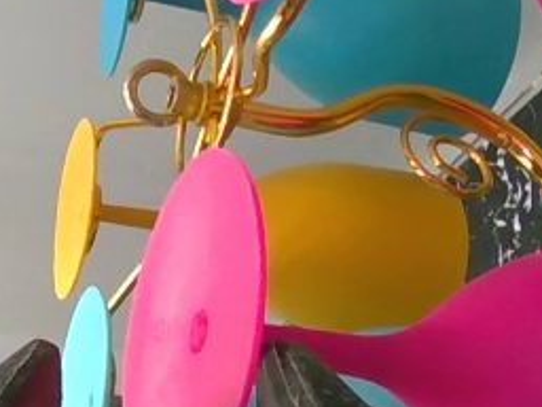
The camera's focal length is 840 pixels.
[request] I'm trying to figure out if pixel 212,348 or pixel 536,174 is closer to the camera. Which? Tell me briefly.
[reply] Of the two, pixel 212,348 and pixel 536,174, the one nearest the camera is pixel 212,348.
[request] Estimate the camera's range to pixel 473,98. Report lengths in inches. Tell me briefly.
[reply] The distance between the lens and pixel 473,98 is 14.4 inches.
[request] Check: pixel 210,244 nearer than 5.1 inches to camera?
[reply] No
